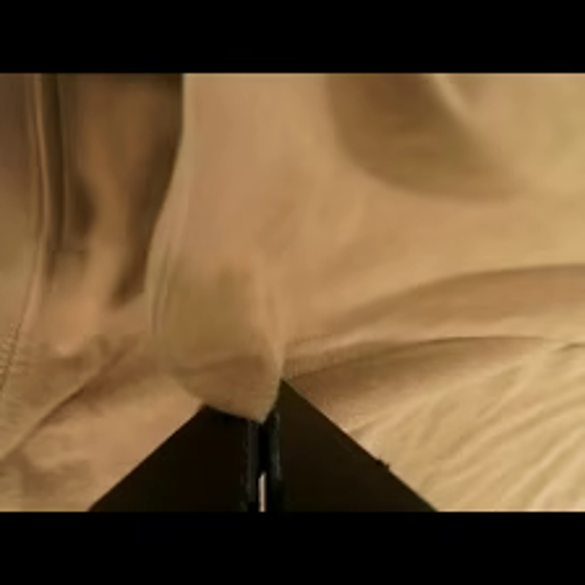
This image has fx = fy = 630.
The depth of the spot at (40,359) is 18.4 centimeters.
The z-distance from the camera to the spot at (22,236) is 16.4 centimeters.
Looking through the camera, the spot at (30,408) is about 19.0 centimeters away.
